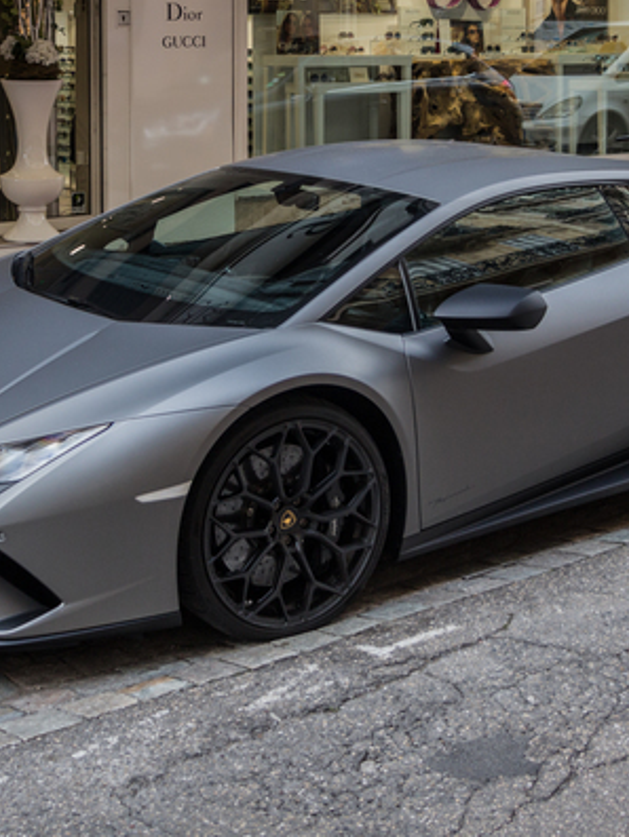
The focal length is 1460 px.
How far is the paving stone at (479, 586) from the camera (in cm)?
459.8
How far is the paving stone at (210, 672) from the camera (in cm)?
391.2
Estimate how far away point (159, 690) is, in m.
3.811
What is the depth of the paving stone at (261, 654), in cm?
398.6
